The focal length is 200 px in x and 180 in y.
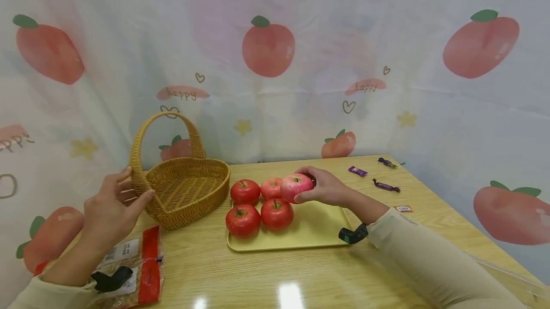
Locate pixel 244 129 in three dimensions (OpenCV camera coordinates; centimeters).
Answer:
(-10.0, -9.4, 68.2)

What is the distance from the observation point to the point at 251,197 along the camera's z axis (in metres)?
0.547

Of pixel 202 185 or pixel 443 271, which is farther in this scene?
pixel 202 185

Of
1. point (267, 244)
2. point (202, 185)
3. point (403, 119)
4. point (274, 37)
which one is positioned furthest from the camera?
point (403, 119)

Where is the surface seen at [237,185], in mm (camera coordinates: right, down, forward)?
(-100, 98, 552)

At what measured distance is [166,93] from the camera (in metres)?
0.599

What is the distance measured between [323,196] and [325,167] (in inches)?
13.52

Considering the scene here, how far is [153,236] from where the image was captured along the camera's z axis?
458 millimetres

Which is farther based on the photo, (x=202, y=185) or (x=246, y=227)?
(x=202, y=185)

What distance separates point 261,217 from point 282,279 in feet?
0.477

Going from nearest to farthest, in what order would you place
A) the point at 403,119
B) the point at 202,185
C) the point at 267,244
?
1. the point at 267,244
2. the point at 202,185
3. the point at 403,119

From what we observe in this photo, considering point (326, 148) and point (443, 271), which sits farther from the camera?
point (326, 148)

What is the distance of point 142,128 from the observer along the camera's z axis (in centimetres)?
40.4

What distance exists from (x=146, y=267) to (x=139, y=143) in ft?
0.893

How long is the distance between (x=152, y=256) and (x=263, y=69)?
58.5cm

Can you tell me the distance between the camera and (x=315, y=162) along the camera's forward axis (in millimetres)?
772

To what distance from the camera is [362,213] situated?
0.394 meters

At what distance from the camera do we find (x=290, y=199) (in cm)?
45.7

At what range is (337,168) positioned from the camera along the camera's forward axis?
72.6 centimetres

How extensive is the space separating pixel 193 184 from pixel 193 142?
0.153 m

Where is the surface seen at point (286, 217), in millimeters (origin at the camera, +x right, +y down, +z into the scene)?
(31, 167, 471)

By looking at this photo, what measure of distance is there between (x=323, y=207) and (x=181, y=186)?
17.36 inches

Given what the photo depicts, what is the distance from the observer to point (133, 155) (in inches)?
15.14
